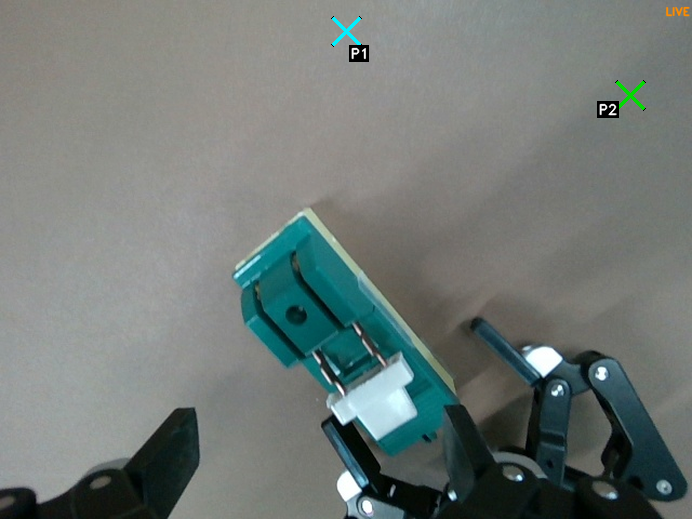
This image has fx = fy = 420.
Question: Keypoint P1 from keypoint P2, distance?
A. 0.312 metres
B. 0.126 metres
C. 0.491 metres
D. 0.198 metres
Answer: B. 0.126 metres

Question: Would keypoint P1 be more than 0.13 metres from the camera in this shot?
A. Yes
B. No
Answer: A. Yes

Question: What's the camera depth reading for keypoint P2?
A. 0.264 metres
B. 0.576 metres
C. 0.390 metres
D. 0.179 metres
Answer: D. 0.179 metres

